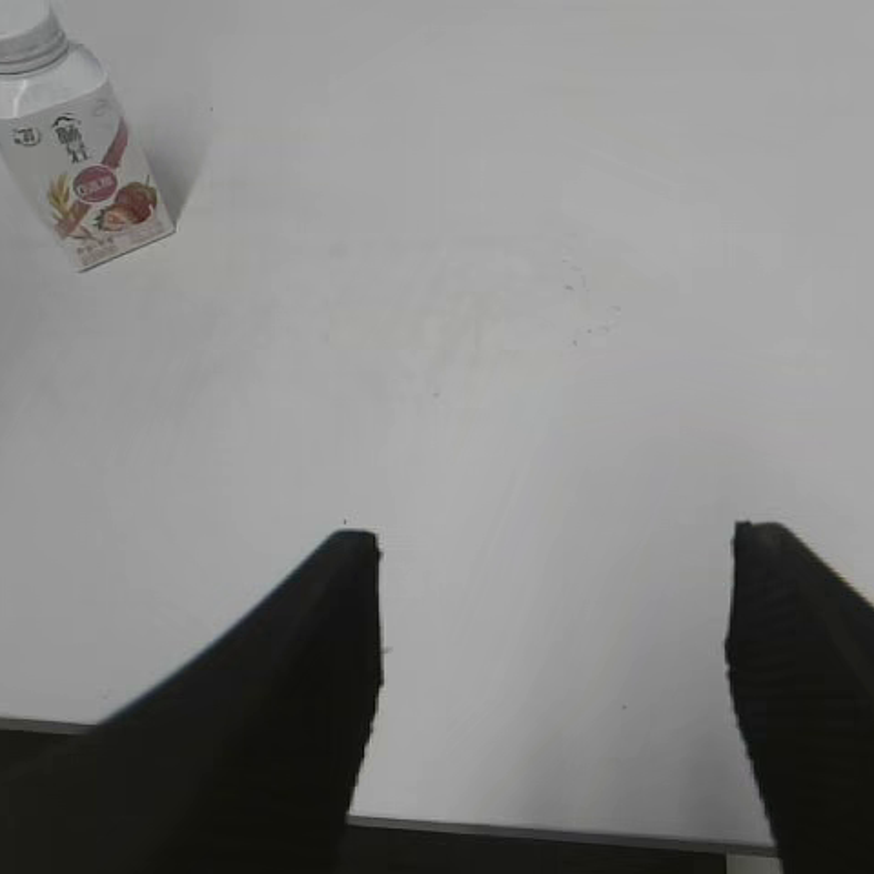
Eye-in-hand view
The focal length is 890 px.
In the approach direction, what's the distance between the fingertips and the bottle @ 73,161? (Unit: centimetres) 31.6cm in the pointing direction.
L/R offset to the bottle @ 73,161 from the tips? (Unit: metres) It's 0.210m left.
